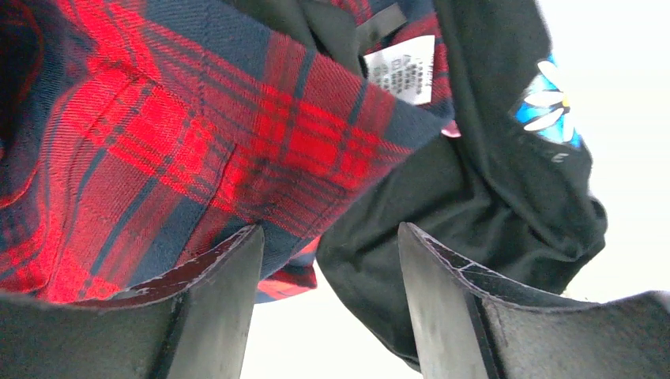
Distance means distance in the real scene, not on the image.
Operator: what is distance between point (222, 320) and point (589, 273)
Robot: 40.9cm
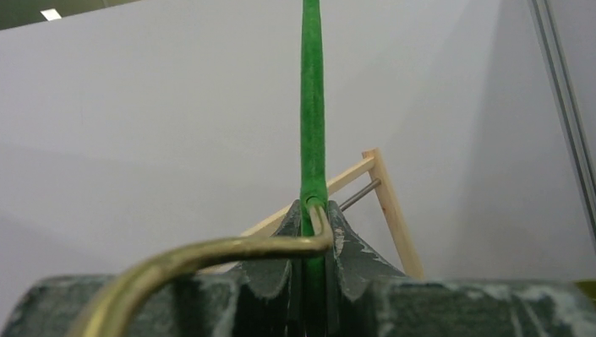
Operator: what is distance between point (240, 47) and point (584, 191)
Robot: 82.6cm
